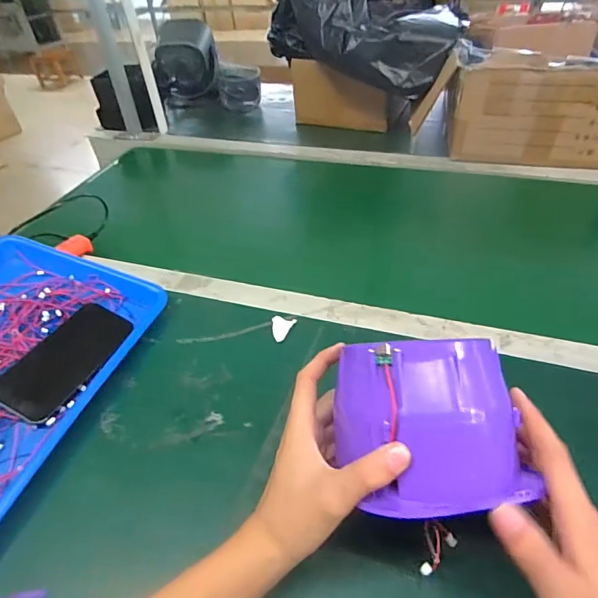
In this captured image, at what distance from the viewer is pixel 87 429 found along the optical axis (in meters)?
0.425

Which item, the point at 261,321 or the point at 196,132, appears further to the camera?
the point at 196,132

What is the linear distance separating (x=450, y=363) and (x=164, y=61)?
1065 mm

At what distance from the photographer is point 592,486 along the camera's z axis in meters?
0.521

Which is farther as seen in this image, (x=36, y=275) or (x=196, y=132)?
(x=196, y=132)

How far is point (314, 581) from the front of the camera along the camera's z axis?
33.0 centimetres

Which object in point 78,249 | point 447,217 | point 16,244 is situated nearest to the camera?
point 16,244

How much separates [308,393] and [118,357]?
9.76 inches

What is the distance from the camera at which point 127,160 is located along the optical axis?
1.015 m

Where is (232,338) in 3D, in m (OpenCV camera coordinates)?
(-0.078, 0.046, 0.512)

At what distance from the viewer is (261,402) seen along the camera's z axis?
449 mm

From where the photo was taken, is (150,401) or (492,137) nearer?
(150,401)

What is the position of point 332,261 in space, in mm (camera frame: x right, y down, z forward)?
(101, -117, 1280)

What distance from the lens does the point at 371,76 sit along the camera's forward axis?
761mm

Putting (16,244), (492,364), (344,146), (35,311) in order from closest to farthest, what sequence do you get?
(492,364) → (35,311) → (16,244) → (344,146)

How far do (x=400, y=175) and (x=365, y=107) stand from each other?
268 mm

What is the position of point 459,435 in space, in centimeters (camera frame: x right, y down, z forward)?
(10.6, 9.0, 28.6)

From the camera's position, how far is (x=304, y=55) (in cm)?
84.6

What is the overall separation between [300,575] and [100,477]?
20.0 cm

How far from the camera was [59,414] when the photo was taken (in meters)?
0.438

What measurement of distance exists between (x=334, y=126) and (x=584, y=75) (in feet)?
1.558

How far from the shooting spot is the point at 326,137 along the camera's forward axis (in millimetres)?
983

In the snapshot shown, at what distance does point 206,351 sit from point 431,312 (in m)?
0.872
